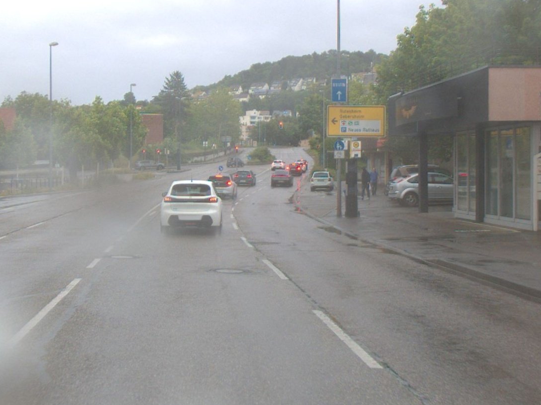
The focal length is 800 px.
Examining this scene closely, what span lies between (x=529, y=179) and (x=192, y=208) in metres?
9.57

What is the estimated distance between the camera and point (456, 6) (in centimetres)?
3813

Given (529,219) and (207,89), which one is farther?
(207,89)

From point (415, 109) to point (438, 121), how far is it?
5074 mm

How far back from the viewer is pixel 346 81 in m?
32.2

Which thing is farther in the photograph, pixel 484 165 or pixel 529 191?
pixel 484 165

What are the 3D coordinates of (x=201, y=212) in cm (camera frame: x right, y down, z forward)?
(-182, 26, 2125)

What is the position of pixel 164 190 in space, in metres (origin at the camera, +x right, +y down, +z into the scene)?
(-2.83, -0.30, 21.23)

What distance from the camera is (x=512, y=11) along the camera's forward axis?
37977 mm

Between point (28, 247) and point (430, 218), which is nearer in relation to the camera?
point (28, 247)

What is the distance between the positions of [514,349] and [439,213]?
77.8ft

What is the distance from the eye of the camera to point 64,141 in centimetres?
5829

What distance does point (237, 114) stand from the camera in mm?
32405

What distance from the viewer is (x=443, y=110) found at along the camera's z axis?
31.8 metres

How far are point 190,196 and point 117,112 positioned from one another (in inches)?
2149

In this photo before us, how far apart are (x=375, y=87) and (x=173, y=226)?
1175 inches

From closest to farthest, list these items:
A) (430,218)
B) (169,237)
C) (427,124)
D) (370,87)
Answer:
(169,237) → (430,218) → (427,124) → (370,87)

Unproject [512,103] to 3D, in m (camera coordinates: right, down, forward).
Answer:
(6.59, -2.60, 22.45)

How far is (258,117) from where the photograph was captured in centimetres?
3240

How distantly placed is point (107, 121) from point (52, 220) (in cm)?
4166

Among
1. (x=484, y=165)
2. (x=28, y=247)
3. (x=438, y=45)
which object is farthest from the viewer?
(x=438, y=45)

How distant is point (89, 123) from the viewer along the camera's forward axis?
6383 cm

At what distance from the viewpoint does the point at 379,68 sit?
49681mm
